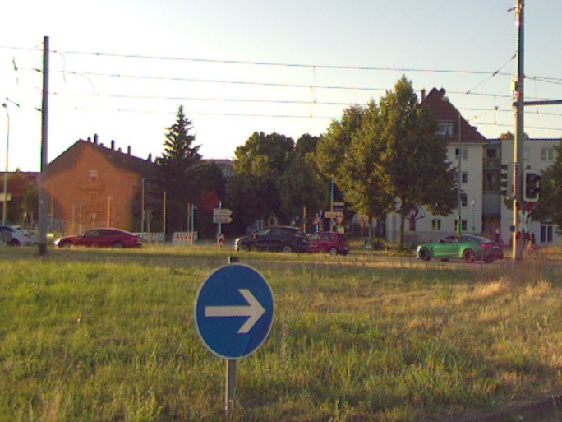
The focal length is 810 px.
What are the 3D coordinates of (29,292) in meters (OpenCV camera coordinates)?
(-3.33, 1.04, 10.97)

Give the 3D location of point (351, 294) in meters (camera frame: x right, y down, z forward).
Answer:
(1.15, 1.29, 12.95)

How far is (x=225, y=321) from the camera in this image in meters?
5.26

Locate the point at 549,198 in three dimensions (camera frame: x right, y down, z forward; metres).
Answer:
(19.90, -0.88, 58.80)

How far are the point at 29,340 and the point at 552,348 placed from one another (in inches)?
191

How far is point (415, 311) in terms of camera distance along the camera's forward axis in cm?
1081

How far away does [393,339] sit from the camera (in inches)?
319

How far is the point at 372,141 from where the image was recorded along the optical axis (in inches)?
2238

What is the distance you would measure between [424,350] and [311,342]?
114cm

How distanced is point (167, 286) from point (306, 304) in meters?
2.49

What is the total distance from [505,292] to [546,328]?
5003 mm

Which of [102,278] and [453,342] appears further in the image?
[102,278]

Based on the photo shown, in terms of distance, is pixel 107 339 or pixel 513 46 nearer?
pixel 107 339

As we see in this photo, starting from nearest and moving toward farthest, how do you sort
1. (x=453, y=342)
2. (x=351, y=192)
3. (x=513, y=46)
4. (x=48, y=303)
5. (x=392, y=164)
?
(x=453, y=342) < (x=48, y=303) < (x=513, y=46) < (x=392, y=164) < (x=351, y=192)

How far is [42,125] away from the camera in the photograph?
33.9 meters

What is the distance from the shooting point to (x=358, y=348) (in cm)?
737

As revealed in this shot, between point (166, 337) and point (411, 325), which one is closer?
point (166, 337)

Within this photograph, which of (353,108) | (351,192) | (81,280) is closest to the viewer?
(81,280)

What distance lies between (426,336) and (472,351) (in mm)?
442

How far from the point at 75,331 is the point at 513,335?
4.45 meters

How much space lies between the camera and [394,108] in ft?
186

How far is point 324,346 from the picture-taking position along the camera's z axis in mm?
7363

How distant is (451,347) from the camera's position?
24.6 feet
